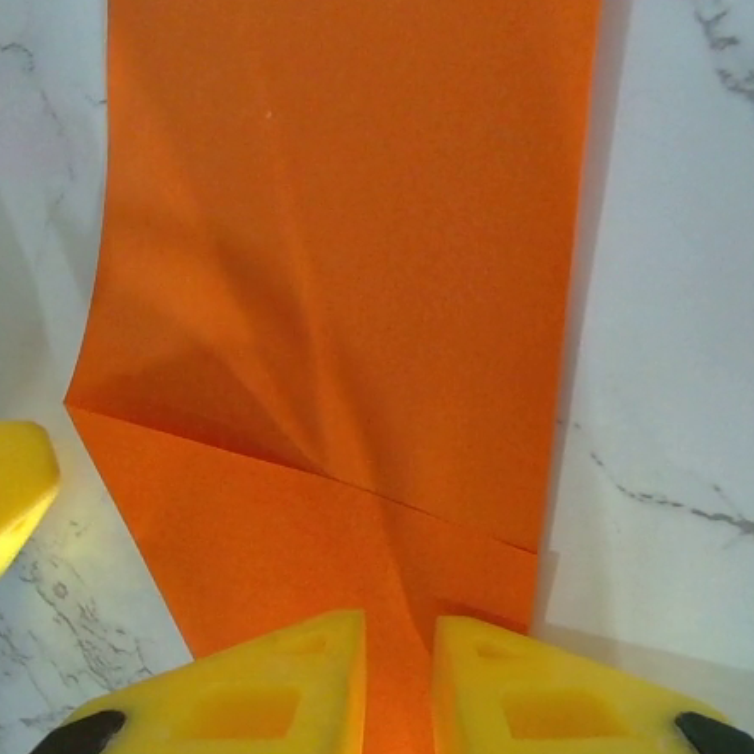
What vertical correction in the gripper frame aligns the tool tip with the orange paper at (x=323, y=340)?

It's 3.5 centimeters up.

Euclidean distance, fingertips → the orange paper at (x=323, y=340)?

Around 4.6 centimeters to the orange paper at (x=323, y=340).

